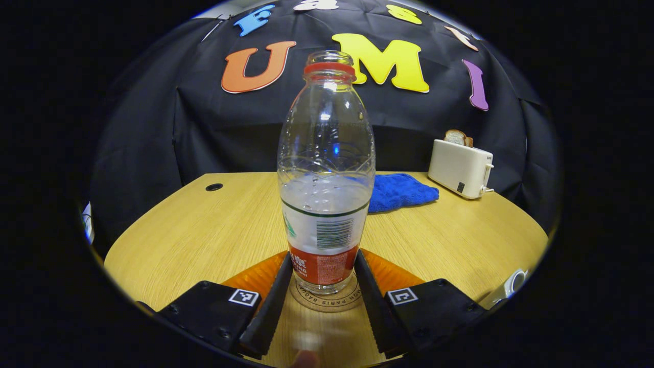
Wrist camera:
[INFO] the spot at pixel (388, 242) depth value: 8.5 inches
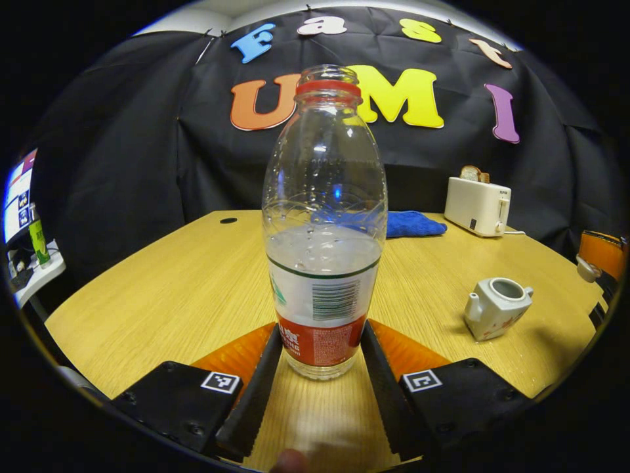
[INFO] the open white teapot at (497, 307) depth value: 4.6 inches
